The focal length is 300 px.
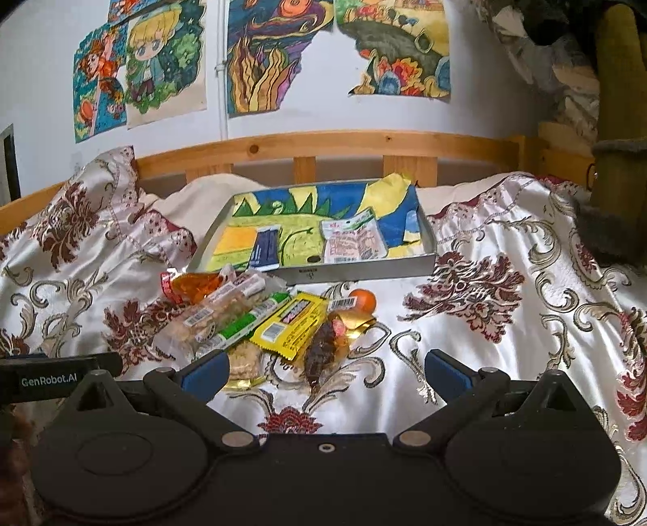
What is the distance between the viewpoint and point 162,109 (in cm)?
59.1

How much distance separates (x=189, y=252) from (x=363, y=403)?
40.6cm

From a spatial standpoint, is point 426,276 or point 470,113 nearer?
point 426,276

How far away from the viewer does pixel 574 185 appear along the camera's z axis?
0.35 m

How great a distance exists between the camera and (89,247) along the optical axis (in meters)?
0.41

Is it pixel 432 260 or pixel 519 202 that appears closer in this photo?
pixel 432 260

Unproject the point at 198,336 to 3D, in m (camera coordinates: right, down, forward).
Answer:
(-0.120, 0.053, 0.260)

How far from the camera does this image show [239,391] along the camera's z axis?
23.8 cm

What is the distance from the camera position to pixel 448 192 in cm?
51.9

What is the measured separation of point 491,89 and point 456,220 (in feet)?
1.32

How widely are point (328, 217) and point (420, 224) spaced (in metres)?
0.16

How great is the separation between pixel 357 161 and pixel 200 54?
47.3 centimetres

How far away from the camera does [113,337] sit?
0.29 metres

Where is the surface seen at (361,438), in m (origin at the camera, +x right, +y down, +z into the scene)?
(0.007, 0.033, 0.057)

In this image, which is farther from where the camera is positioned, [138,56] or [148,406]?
[138,56]

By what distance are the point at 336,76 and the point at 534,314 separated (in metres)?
0.60

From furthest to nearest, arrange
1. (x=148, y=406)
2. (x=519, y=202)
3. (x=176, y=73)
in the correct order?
(x=176, y=73), (x=519, y=202), (x=148, y=406)

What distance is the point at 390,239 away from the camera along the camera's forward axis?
0.45m

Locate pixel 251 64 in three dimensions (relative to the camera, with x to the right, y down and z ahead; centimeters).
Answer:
(-17.3, -48.9, 54.5)

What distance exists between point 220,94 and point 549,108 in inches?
29.58

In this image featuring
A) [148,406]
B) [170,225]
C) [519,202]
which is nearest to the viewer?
[148,406]

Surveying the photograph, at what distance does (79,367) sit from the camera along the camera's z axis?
0.413 feet

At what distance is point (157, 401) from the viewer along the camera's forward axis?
7.1 cm
